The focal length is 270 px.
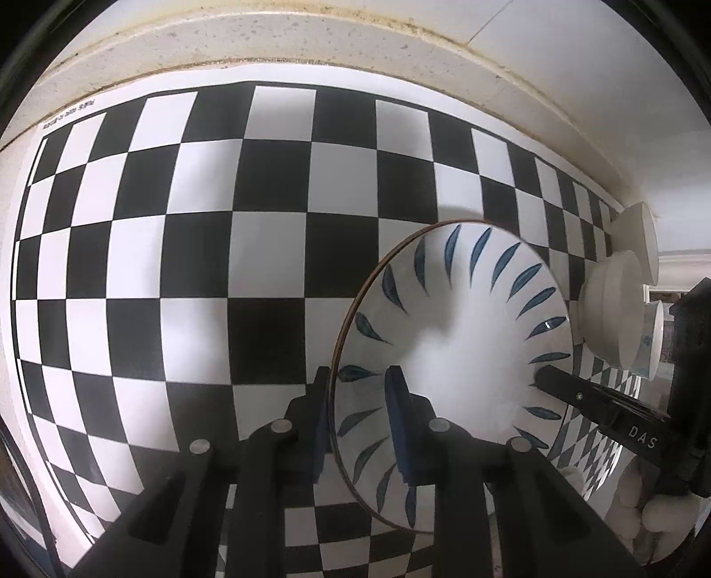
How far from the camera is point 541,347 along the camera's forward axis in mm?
173

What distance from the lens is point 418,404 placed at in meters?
0.092

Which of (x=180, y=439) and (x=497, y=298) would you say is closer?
(x=180, y=439)

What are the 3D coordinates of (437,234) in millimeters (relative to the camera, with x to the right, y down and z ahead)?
(46, -38, 145)

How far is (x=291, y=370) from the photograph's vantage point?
15.2 centimetres

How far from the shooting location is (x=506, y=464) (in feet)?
0.199

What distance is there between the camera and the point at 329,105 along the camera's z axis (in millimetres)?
156

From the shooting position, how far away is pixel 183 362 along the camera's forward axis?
13.3 centimetres

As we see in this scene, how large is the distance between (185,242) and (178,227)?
0.011 m

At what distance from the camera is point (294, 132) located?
0.491 ft

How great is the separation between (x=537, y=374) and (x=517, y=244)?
10.4 cm

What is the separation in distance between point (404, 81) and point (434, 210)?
12.3 centimetres

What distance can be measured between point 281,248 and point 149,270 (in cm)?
8.5

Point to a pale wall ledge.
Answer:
[311, 49]

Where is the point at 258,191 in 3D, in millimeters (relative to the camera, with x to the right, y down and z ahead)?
(-58, -66, 145)

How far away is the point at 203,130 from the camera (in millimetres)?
132

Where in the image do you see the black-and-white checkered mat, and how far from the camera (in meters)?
(178, 267), 0.133 meters

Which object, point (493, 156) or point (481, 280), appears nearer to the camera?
point (481, 280)
